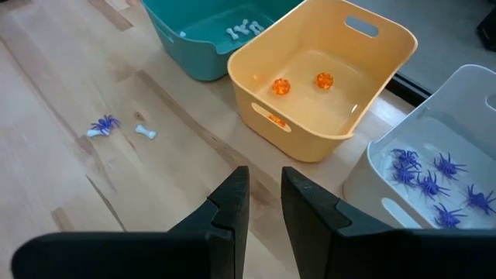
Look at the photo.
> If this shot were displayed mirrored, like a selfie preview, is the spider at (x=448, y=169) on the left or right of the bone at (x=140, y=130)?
left
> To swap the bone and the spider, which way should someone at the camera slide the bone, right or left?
right
